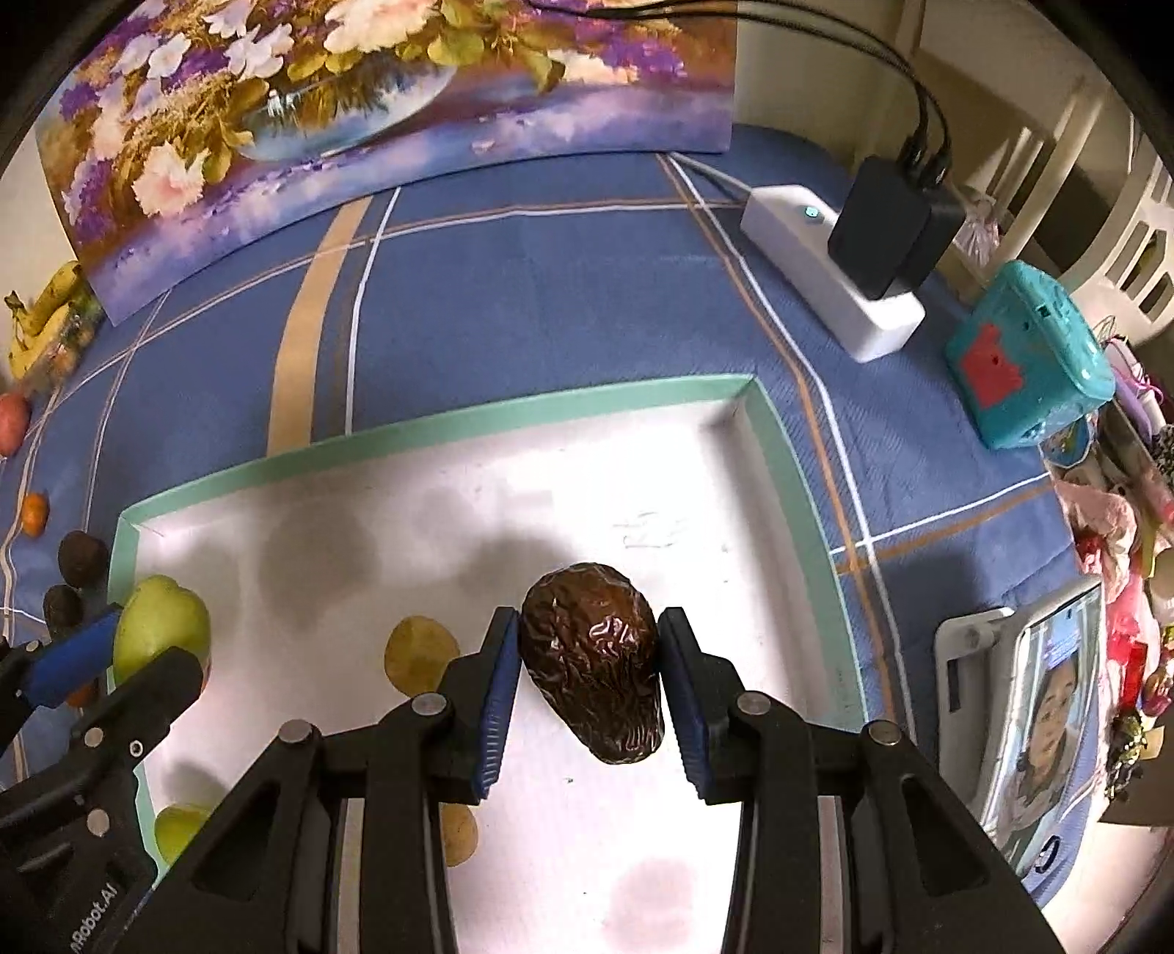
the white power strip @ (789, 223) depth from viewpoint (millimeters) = 186
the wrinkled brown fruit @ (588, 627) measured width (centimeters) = 3.2
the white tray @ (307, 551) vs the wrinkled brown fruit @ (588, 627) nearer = wrinkled brown fruit
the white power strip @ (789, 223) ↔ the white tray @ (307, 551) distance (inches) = 10.8
